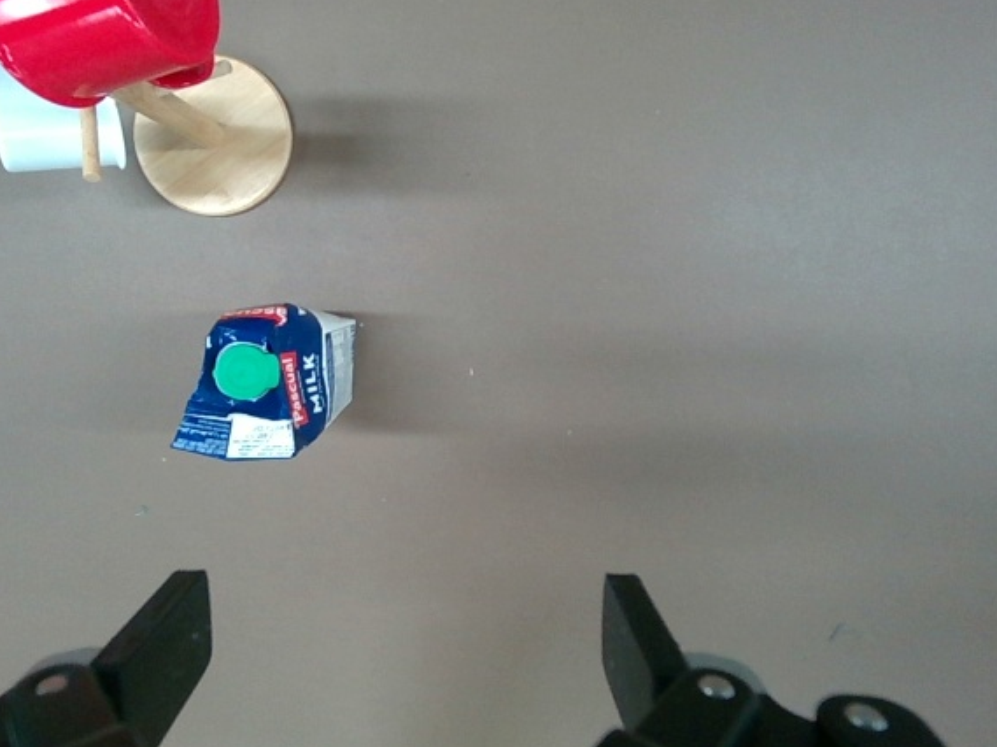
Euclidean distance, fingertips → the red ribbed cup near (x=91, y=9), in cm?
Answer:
25
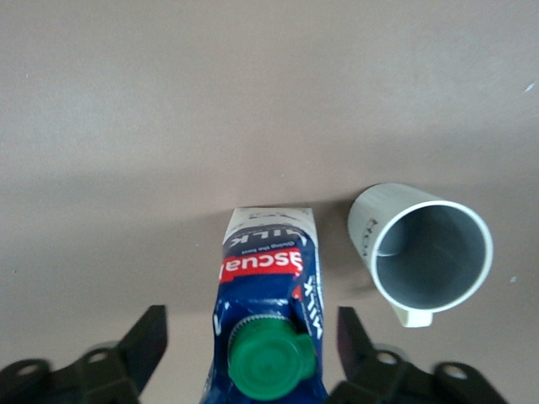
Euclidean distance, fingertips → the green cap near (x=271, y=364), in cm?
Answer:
4
